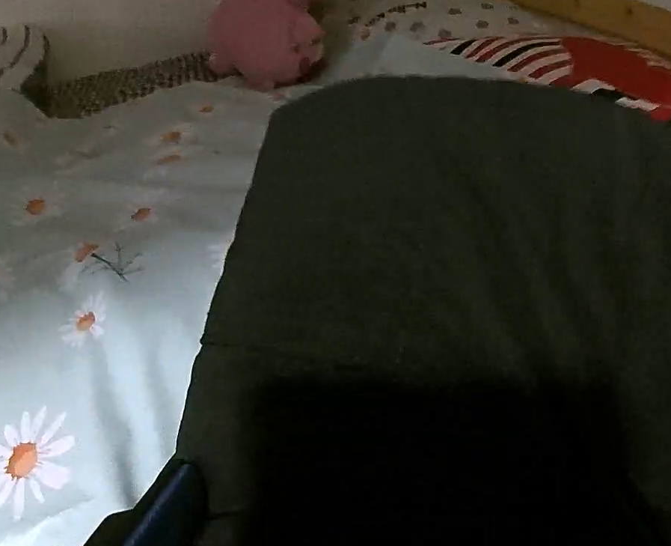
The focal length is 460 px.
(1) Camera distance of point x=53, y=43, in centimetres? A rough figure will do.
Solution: ~82 centimetres
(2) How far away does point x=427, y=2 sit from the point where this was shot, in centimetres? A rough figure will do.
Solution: ~71 centimetres
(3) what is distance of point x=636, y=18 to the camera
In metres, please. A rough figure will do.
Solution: ~0.57 metres
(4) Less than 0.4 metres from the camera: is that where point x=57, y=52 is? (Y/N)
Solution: N
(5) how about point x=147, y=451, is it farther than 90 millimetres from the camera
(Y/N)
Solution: Y
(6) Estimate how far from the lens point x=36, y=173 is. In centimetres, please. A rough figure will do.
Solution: ~45 centimetres
